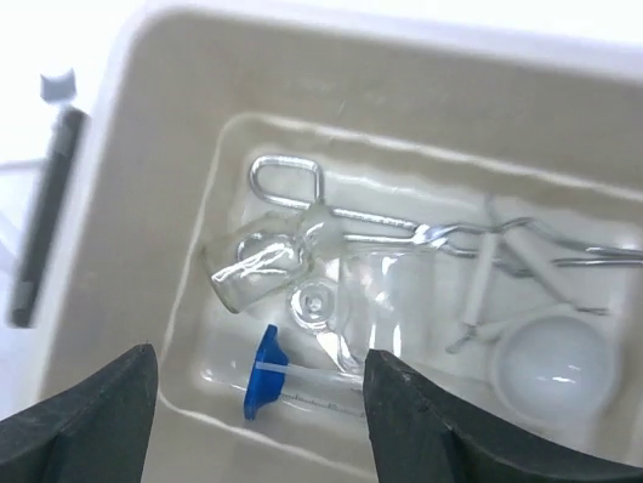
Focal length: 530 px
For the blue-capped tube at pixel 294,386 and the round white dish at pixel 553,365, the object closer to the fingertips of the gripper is the blue-capped tube.
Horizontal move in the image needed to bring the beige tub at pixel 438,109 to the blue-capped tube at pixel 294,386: left.
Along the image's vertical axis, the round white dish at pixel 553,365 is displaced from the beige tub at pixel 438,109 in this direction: down.
